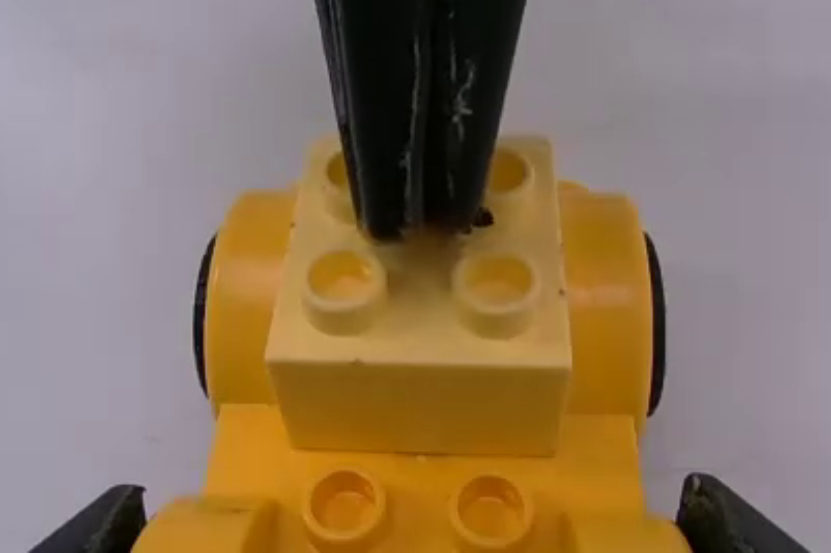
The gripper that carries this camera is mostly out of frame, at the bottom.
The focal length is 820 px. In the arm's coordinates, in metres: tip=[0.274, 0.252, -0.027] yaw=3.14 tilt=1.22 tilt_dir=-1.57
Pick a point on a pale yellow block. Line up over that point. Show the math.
Pale yellow block: pixel (417, 404)
Spot straight below the gripper: (414, 529)
Offset right in the picture ~ 0.001 m
Offset up in the picture ~ 0.007 m
Picture right, in the arm's axes = (cos(yaw), sin(yaw)) = (cos(3.14), sin(3.14)) = (-1.000, 0.002)
Picture up, in the arm's axes = (-sin(yaw), cos(yaw)) = (-0.002, -1.000)
Move = offset right * picture right + offset up * picture up = 0.001 * (-1.000, 0.002) + 0.007 * (-0.002, -1.000) = (-0.001, -0.007) m
New position = tip + move = (0.274, 0.252) + (-0.001, -0.007) = (0.273, 0.245) m
Length of the move = sqrt((-0.001)**2 + (-0.007)**2) = 0.007 m
Lined up to begin with (within 0.02 m)? 0.007 < 0.02, so yes
